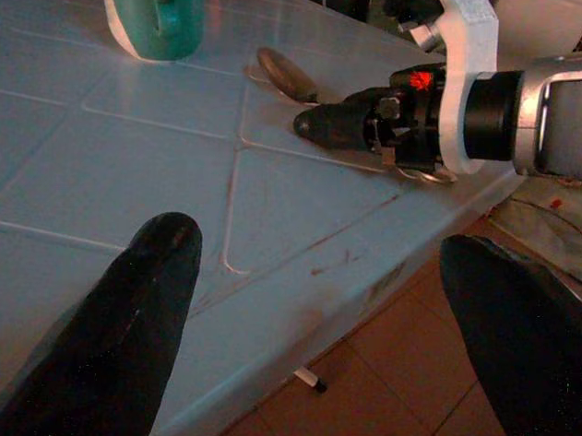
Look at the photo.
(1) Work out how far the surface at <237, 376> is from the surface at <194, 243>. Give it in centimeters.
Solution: Approx. 5.5 cm
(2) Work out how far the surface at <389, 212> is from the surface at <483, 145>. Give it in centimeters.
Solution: Approx. 5.5 cm
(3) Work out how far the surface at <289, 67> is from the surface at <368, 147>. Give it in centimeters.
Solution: Approx. 11.8 cm
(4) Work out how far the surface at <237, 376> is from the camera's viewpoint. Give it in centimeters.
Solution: Approx. 12.3 cm
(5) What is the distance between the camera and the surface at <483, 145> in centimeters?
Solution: Approx. 17.4 cm
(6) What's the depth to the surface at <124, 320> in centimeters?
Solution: Approx. 6.2 cm
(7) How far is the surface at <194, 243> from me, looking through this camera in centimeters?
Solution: Approx. 9.5 cm
